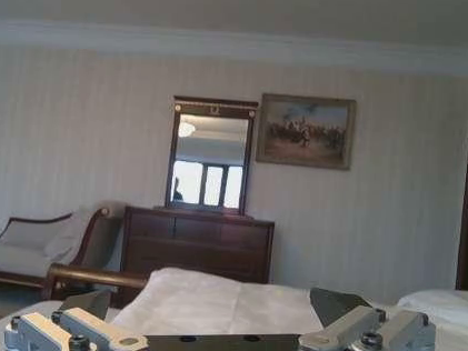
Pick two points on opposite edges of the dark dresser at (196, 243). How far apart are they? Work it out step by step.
Physical size ≈ 112.8 cm
Opposite edges: (123, 238), (270, 250)
Size in the image = √((270 - 123)² + (250 - 238)²) = 147 px
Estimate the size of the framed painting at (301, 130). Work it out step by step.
Physical size ≈ 78.3 cm
Opposite edges: (259, 126), (352, 135)
Size in the image = √((352 - 259)² + (135 - 126)²) = 93 px
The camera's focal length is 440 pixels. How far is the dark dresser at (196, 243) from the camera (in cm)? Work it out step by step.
Distance = focal length · physical size / size in the image = 440 · 112.8 / 147 = 337.6 cm
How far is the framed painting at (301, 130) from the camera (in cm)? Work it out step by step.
Distance = focal length · physical size / size in the image = 440 · 78.3 / 93 = 370.5 cm
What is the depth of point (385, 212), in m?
3.645
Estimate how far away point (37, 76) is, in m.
3.998
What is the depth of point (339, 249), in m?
3.671
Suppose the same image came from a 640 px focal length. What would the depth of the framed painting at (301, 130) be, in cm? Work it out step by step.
Distance = focal length · physical size / size in the image = 640 · 78.3 / 93 = 538.8 cm
